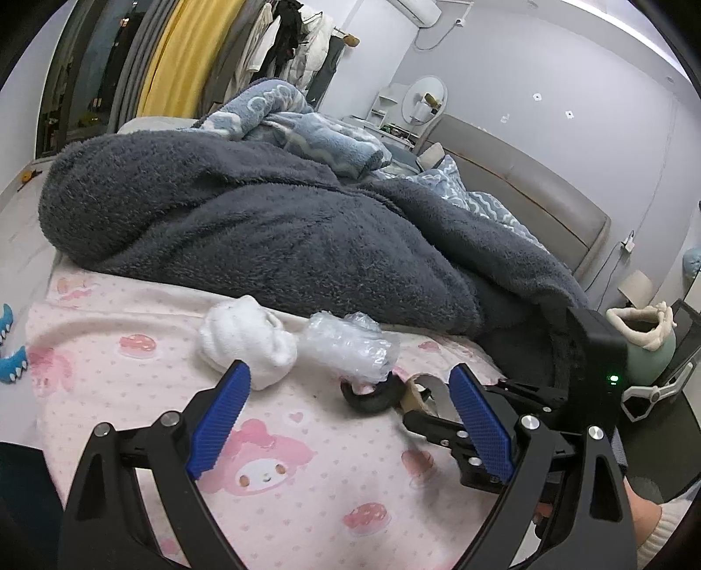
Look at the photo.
How far away does the dark grey fleece blanket at (x=263, y=219) sit from the point where this was shot? No need to be exact. Answer in a sentence. The depth is 22 cm.
Check whether the balled white sock at (x=250, y=338) lies at a greater depth than the blue patterned blanket at (x=298, y=119). (yes/no) no
Is it the case that the point at (x=242, y=470) is closer to the camera than the point at (x=543, y=104)? (yes/no) yes
Now determine: the point at (x=323, y=454) or the point at (x=504, y=139), which is farther from the camera? Answer in a sentence. That's the point at (x=504, y=139).
